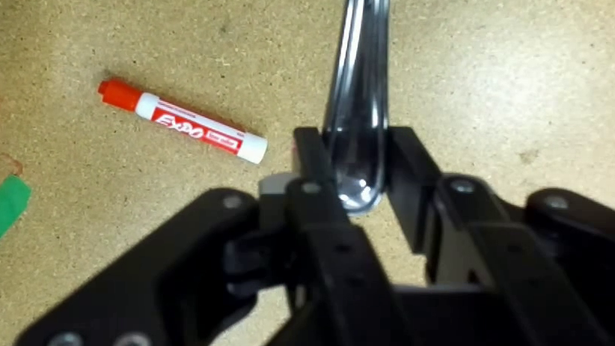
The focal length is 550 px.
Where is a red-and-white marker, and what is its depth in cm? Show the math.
Position in the image: (240, 143)
Edges: (99, 86), (264, 153)
Span in the image = sqrt((264 - 99)**2 + (153 - 86)**2) = 178 px
Physical span ~ 12.4 cm
Depth = focal length * physical span / span in the image = 550 * 12.4 / 178 = 38.3 cm
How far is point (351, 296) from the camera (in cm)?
8.5
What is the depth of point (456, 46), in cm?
37.4
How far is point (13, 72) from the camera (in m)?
0.388
